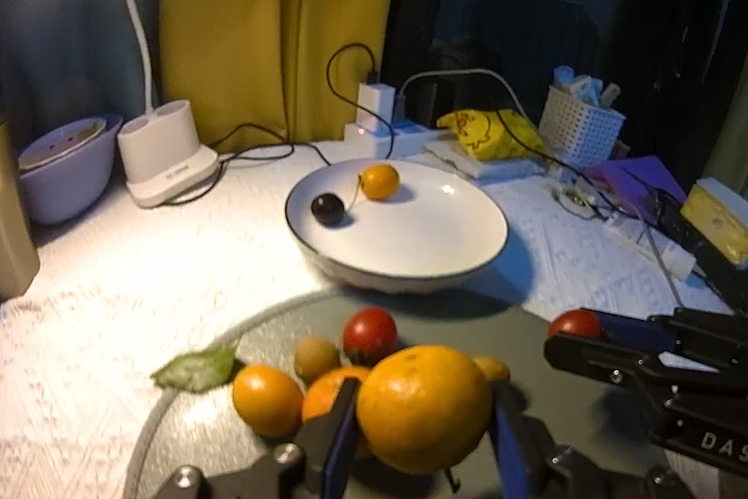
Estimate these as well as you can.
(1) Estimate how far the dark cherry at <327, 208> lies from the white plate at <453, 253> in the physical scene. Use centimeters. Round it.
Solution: They're about 10 cm apart.
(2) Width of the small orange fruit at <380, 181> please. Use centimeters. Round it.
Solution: 4 cm
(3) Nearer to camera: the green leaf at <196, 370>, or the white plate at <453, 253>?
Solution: the green leaf
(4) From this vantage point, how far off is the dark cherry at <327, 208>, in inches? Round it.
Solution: It's 10 in away.
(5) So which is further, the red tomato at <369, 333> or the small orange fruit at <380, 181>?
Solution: The small orange fruit is more distant.
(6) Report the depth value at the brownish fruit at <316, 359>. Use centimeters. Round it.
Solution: Somewhere near 16 cm.
